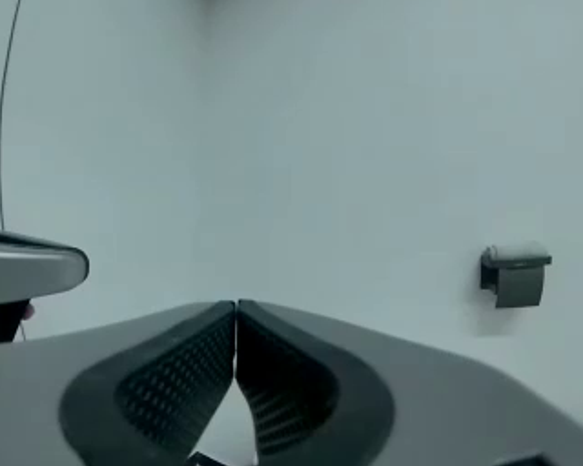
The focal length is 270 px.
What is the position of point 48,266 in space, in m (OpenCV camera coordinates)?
(-0.125, 0.025, 0.114)

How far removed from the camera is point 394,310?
85.6 centimetres

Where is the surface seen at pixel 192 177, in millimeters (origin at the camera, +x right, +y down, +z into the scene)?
(-415, -225, 1086)

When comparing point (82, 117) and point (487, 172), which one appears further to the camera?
point (487, 172)

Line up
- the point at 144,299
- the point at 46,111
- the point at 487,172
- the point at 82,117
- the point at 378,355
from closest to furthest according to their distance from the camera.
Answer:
the point at 378,355, the point at 46,111, the point at 82,117, the point at 487,172, the point at 144,299

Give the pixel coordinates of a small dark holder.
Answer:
(514, 275)

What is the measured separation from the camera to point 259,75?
3.264ft

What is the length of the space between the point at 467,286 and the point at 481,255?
97mm

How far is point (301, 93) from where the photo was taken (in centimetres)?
93.4

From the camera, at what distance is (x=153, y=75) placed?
0.84 m

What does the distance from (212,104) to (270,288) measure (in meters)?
0.81

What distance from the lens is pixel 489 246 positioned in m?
0.74

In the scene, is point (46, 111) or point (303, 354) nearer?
point (303, 354)

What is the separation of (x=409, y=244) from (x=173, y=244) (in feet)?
2.69

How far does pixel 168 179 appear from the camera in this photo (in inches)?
37.95

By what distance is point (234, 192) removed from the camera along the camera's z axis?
1051mm

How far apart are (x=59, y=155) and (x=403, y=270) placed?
3.445 feet

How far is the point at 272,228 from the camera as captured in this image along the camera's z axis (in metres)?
1.00
